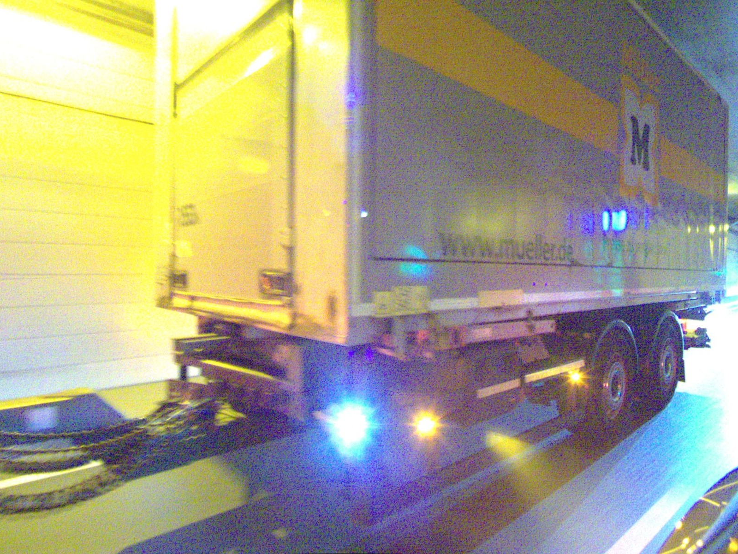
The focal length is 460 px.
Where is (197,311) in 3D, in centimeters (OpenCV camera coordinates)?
(-117, 23, 308)

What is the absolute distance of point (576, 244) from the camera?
337cm

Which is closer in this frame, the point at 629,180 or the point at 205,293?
the point at 205,293

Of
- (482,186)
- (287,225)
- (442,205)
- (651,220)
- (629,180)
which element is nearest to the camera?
(287,225)

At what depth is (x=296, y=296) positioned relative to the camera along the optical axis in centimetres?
223

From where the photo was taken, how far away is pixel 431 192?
239cm

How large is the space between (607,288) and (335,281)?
2.87m

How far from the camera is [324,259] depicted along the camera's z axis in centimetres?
200

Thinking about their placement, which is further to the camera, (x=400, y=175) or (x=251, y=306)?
(x=251, y=306)

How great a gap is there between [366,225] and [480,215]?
844 mm

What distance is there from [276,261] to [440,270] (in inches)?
33.7

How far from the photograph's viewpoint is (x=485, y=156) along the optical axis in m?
2.69

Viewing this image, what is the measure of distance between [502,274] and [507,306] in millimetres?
229

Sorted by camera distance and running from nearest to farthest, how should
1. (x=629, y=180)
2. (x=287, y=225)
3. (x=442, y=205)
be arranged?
(x=287, y=225)
(x=442, y=205)
(x=629, y=180)

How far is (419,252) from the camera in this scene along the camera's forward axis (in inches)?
91.9

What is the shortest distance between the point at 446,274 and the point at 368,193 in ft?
2.10

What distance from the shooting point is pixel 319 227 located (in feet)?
6.85

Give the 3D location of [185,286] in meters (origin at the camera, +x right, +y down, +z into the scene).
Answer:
(-1.34, 0.07, 3.27)

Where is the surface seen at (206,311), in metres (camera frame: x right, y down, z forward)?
(-1.07, 0.22, 2.96)

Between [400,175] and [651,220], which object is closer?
[400,175]

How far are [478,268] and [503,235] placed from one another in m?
0.30

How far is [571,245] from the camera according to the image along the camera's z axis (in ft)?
11.0

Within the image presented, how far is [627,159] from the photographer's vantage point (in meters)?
4.26
